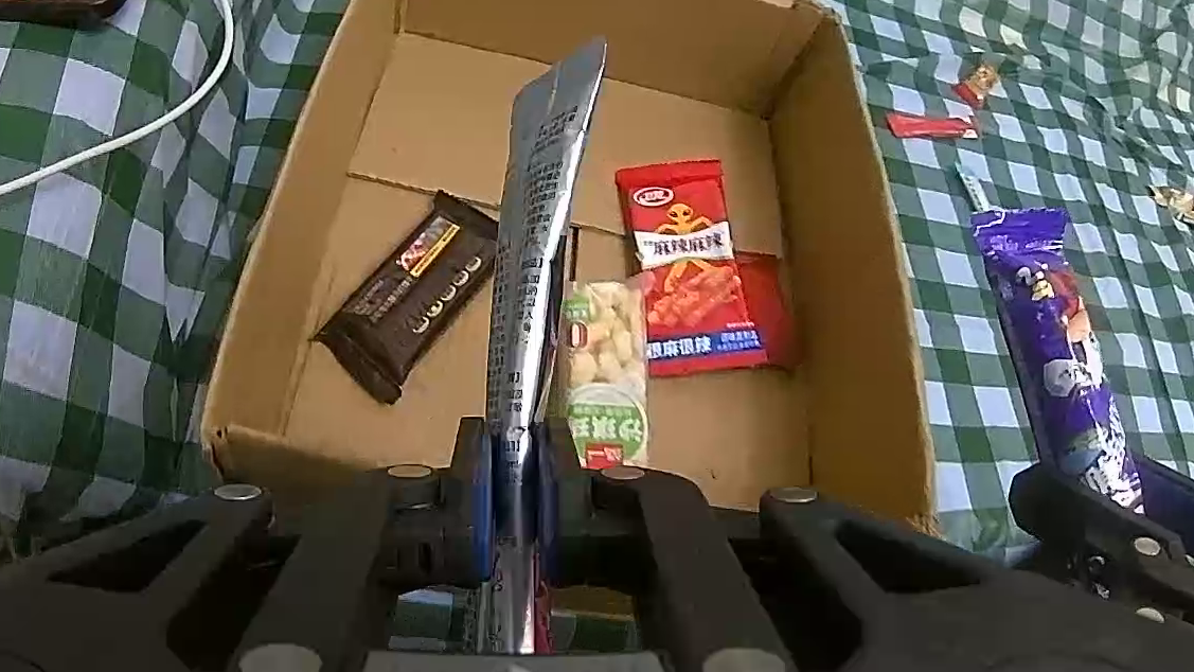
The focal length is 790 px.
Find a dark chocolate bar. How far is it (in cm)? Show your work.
Location: (413, 295)
Endpoints: (380, 263), (451, 323)
Apparent span = sqrt((451 - 380)^2 + (323 - 263)^2) = 93 px
Real span ≈ 4.6 cm
Distance = focal length * real span / apparent span = 790 * 4.6 / 93 = 39.1 cm
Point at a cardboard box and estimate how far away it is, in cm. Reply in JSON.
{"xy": [895, 279], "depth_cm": 33.4}
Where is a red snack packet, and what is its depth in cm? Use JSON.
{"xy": [699, 268], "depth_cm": 41.7}
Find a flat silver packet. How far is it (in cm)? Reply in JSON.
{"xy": [540, 236], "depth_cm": 14.9}
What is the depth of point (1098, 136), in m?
0.64
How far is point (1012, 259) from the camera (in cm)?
17.2
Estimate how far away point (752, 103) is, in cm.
51.6
